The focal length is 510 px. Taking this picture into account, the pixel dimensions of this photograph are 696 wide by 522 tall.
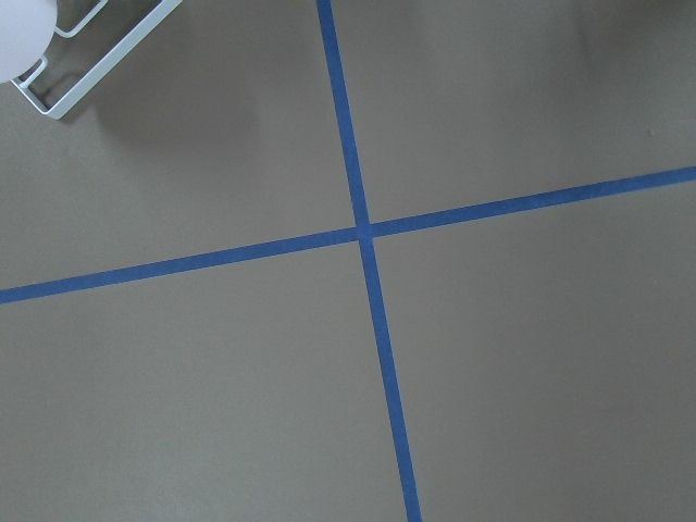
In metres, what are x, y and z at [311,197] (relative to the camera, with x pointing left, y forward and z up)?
(0.026, 0.353, 0.047)

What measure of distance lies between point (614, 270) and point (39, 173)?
0.410 meters

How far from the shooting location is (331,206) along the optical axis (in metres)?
0.353

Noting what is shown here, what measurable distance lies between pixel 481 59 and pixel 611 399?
0.826 ft

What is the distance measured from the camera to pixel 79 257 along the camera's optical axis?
14.23 inches

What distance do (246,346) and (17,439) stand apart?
184 mm

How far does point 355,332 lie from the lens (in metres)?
0.356

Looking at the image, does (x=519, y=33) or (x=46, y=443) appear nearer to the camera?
(x=519, y=33)

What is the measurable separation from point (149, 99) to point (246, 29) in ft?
0.274

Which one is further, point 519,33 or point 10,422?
point 10,422

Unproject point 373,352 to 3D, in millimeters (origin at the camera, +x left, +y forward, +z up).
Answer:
(-18, 355, -63)

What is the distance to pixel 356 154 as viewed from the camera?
1.153ft

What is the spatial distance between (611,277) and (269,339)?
0.792 feet

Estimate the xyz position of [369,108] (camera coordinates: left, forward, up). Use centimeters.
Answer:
(-1.4, 35.0, 10.8)

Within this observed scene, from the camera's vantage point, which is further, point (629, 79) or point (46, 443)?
point (46, 443)

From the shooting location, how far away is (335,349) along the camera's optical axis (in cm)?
35.6

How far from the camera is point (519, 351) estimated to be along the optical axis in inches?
13.85

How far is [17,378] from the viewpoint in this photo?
0.367 meters

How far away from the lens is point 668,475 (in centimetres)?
35.0

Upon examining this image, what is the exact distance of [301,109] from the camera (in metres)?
0.352

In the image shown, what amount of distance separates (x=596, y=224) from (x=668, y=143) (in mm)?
73
